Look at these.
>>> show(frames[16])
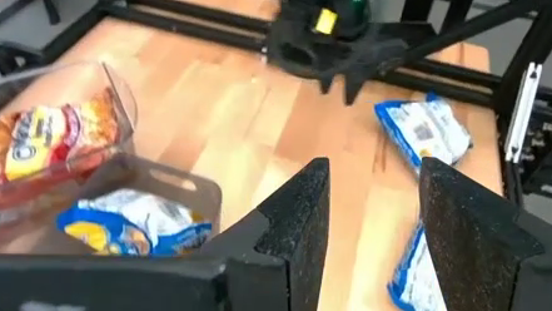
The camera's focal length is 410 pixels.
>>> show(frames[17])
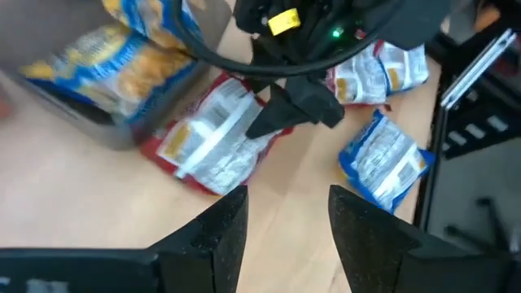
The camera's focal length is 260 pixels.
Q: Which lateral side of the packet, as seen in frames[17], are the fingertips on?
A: left
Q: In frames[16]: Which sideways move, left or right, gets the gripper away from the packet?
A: right
